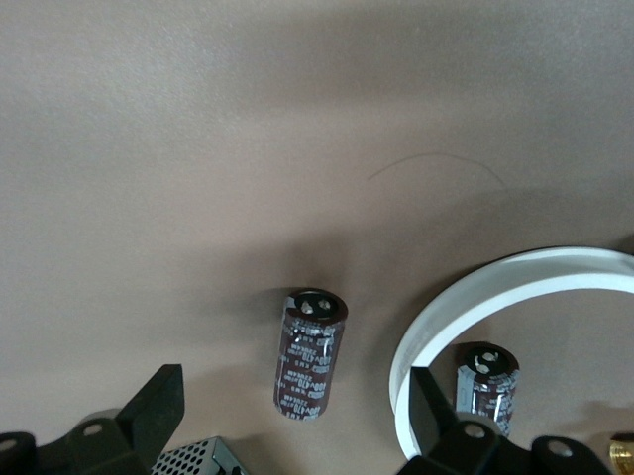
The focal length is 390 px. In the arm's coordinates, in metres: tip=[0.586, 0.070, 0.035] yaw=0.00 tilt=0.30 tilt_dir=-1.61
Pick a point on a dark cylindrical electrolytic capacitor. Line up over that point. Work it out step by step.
Dark cylindrical electrolytic capacitor: at (313, 319)
Where the gripper would land: (298, 362)
Offset right in the picture ≈ 0.007 m
Offset up in the picture ≈ 0.023 m
Picture right, in the arm's axes = (cos(yaw), sin(yaw)) = (cos(0.00), sin(0.00)) = (1.000, 0.000)
Picture up, in the arm's axes = (-sin(yaw), cos(yaw)) = (0.000, 1.000)
Move = offset right × picture right + offset up × picture up = 0.007 × (1.000, 0.000) + 0.023 × (0.000, 1.000) = (0.007, 0.023) m
Target = tip + move = (0.586, 0.070) + (0.007, 0.023) = (0.593, 0.093) m
Distance to move = √(0.007² + 0.023²) = 0.024 m
Lined up to begin with (within 0.02 m)? 0.024 ≥ 0.02, so no
